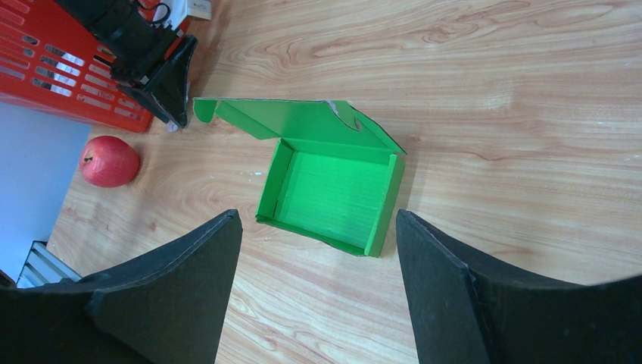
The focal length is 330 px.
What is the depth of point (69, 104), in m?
0.445
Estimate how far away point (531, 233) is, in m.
0.210
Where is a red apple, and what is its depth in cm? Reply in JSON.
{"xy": [110, 159], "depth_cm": 47.0}
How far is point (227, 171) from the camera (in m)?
0.394
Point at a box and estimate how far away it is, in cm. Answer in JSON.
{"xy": [331, 189], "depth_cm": 30.3}
